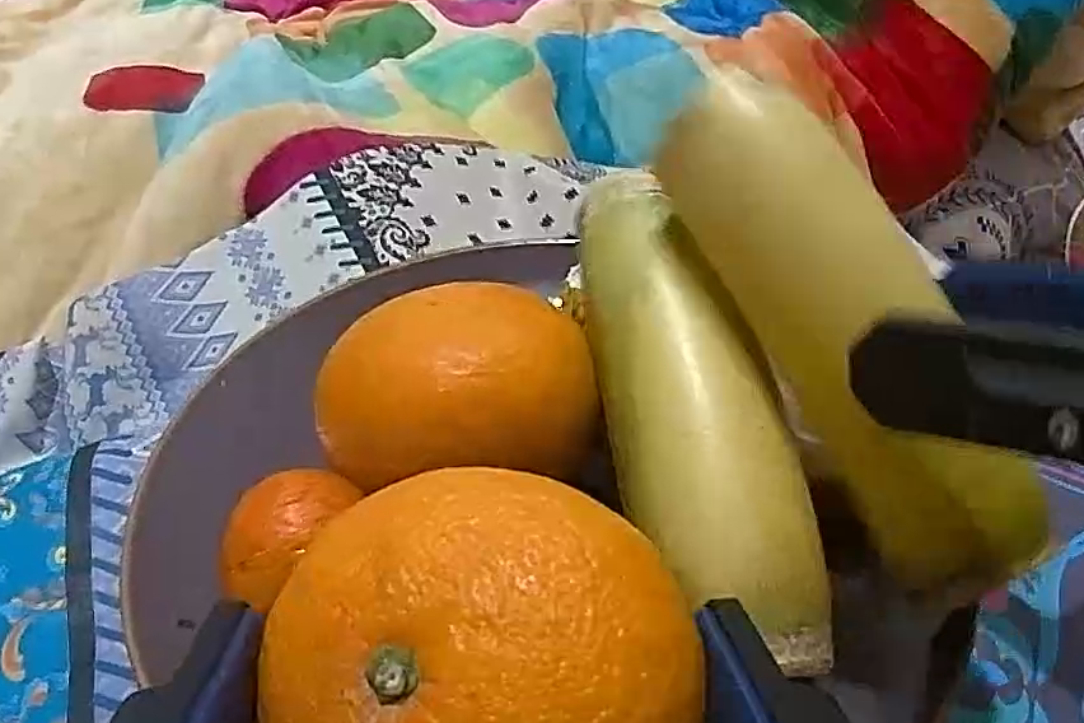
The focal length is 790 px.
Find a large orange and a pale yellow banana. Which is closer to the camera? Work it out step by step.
Large orange: pixel (480, 685), depth ≈ 8.7 cm
Pale yellow banana: pixel (702, 418), depth ≈ 14.2 cm
Depths: 8.7 < 14.2
Closer to the camera: large orange
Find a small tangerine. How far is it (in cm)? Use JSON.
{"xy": [283, 526], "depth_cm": 14.2}
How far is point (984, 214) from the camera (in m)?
0.526
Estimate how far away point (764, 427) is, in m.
0.140
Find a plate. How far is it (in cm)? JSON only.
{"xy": [174, 483], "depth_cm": 18.0}
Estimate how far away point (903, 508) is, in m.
0.120
